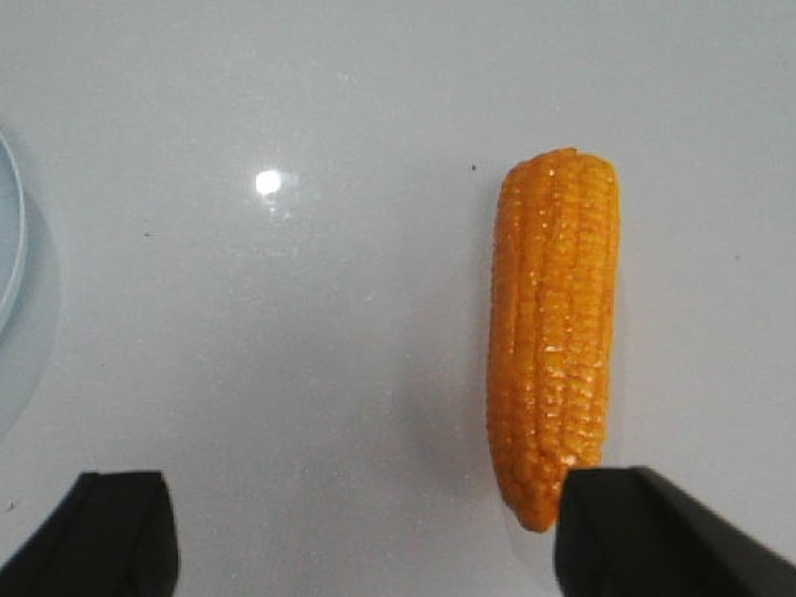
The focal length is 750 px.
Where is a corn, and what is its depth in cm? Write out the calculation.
Position in the image: (555, 257)
Endpoints: (536, 530), (562, 149)
Span in the image = √((562 - 536)² + (530 - 149)²) = 382 px
Actual span ≈ 13.4 cm
Depth = focal length × actual span / span in the image = 750 × 13.4 / 382 = 26.3 cm
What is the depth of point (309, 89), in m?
0.339
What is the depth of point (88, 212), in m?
0.323
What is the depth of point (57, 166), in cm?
33.2
